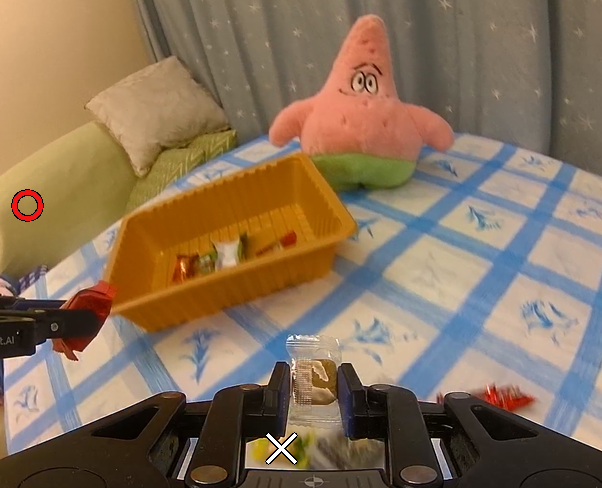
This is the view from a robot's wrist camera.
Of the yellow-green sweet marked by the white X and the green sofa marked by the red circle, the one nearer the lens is the yellow-green sweet.
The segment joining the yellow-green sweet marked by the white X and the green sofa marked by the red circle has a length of 135.4 centimeters.
